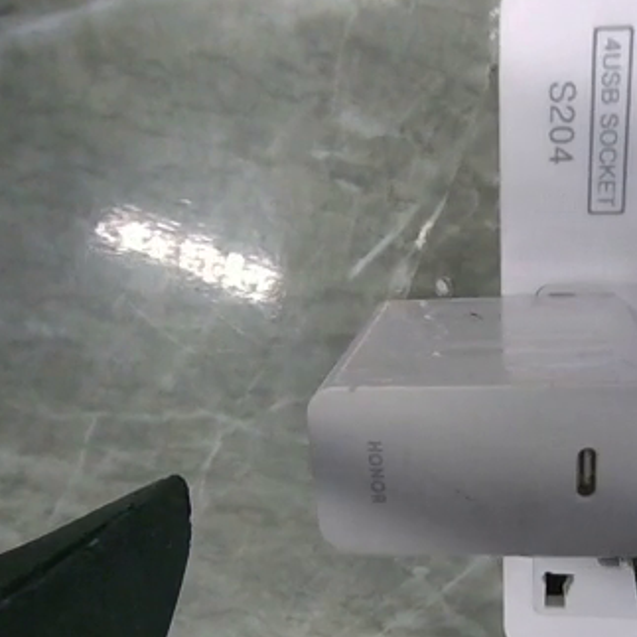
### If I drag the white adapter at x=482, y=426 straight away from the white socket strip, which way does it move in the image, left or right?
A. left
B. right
A.

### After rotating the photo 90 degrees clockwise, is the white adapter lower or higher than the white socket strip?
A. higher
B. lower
A.

